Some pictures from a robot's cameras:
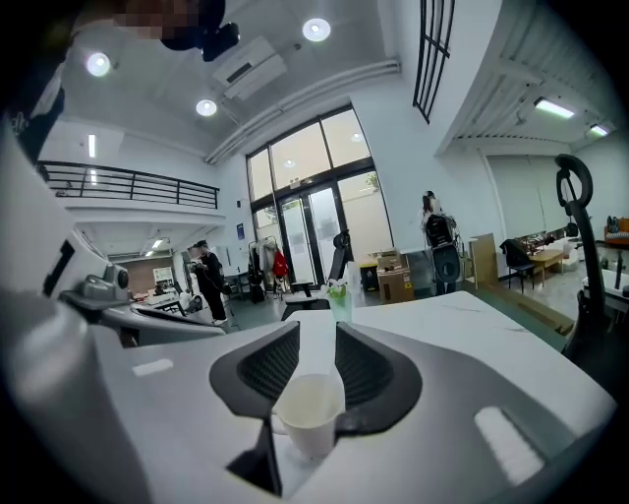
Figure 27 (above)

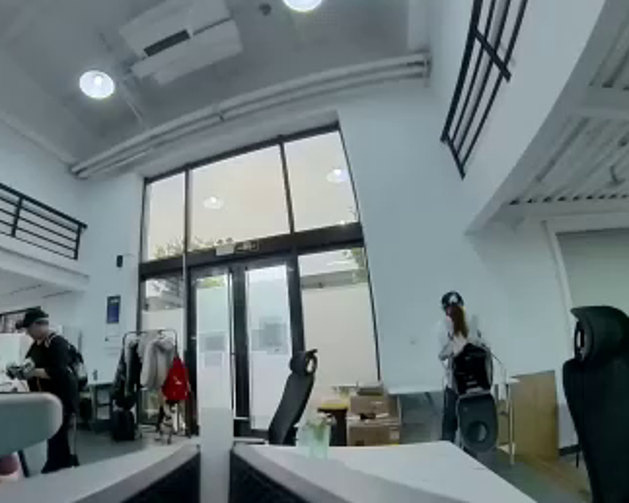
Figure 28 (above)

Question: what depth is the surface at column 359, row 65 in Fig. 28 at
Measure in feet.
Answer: Maybe 13.2 ft.

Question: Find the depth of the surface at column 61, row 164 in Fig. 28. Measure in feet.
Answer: 13.4 ft.

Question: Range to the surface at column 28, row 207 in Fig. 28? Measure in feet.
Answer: I'd estimate 10.7 ft.

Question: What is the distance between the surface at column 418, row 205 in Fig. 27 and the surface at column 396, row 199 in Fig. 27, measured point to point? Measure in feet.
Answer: Roughly 1.4 ft in a straight line.

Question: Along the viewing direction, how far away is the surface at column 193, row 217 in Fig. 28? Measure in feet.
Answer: Estimated at 14.9 ft.

